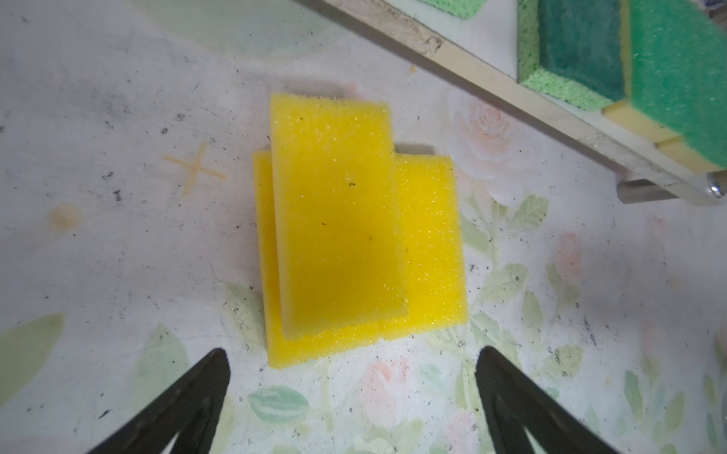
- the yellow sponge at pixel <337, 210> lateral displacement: Left 8 mm.
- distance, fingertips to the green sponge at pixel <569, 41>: 197 mm.
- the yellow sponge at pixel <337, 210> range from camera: 135 mm.
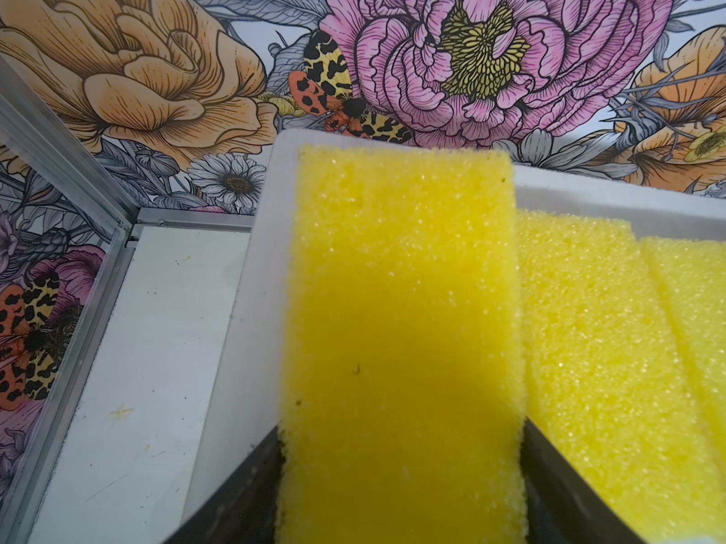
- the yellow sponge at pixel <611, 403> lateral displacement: Right 75 mm.
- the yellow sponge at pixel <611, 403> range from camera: 109 mm.
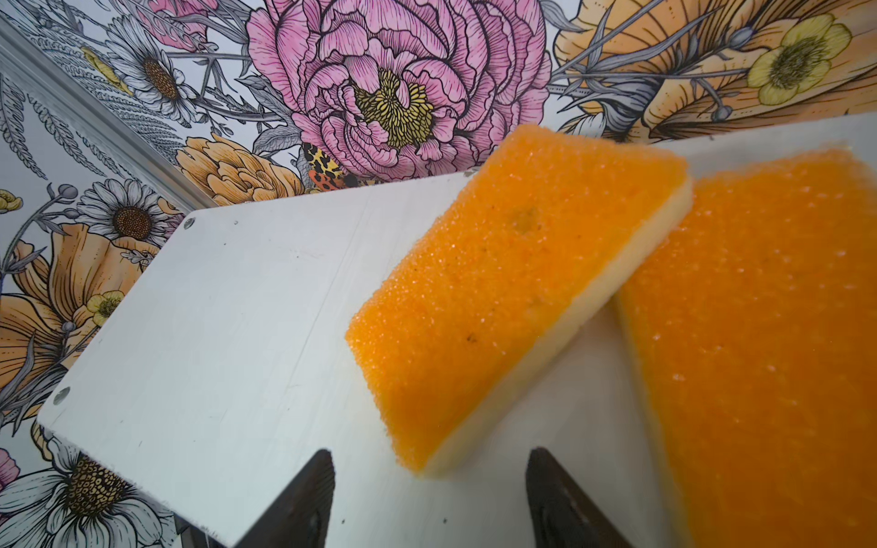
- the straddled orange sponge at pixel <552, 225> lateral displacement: Right 44 mm.
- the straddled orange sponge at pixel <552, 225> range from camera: 107 mm.
